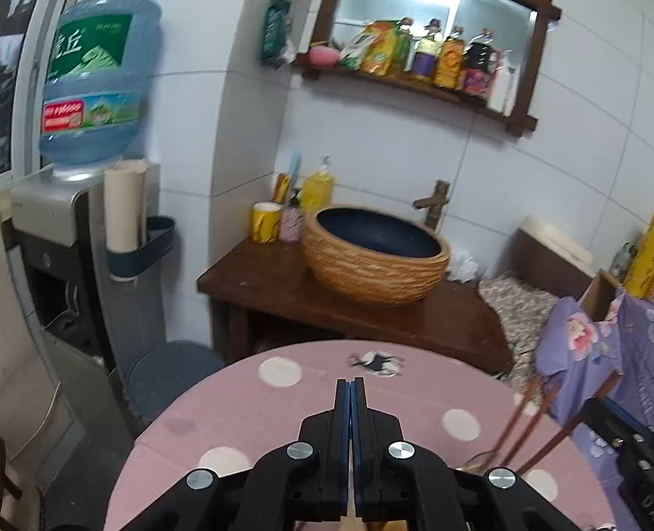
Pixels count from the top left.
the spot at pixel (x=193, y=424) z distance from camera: 0.387 meters
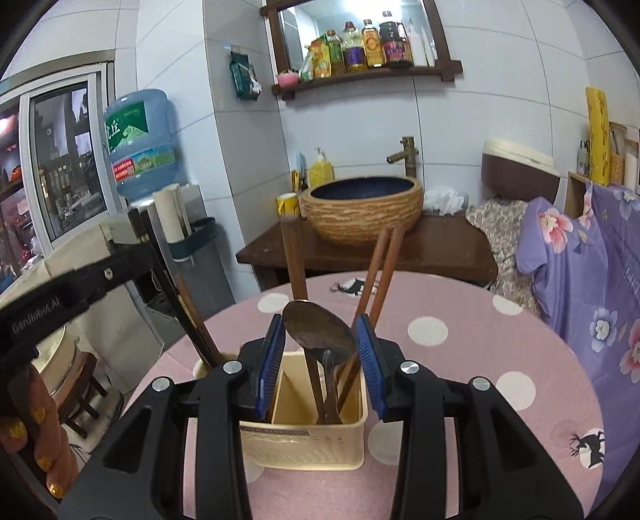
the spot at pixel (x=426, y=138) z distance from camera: 0.807 meters
